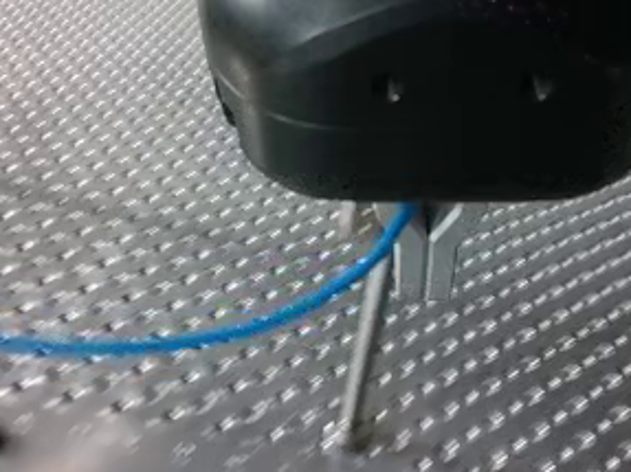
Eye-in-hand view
- range offset the surface at [249, 275] behind the thin post at [370, 347]: 10.5 centimetres
- the surface at [168, 380] depth from viewpoint: 28.3 centimetres
- depth offset the surface at [209, 229] relative to the surface at [566, 435]: 8.9 centimetres
- camera range to the surface at [368, 464]: 26.0 centimetres
- sensor-to-surface at [271, 328] distance: 31.2 centimetres
- the surface at [363, 391] depth: 25.3 centimetres
- range the surface at [566, 435] to the thin post at [370, 347]: 10.9 centimetres
